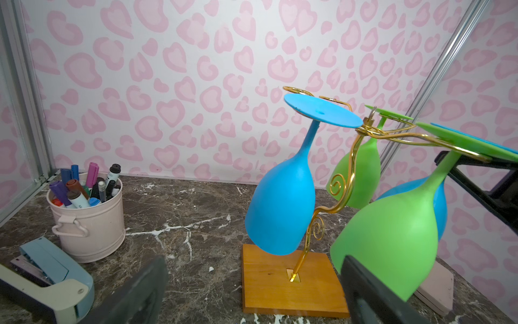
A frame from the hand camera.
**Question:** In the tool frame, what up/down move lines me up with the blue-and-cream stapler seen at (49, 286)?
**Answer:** 162 millimeters down.

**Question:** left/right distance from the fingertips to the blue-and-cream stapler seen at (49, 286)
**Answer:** 271 millimeters left.

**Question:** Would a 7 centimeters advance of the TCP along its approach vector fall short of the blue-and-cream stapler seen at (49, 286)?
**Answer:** Yep.

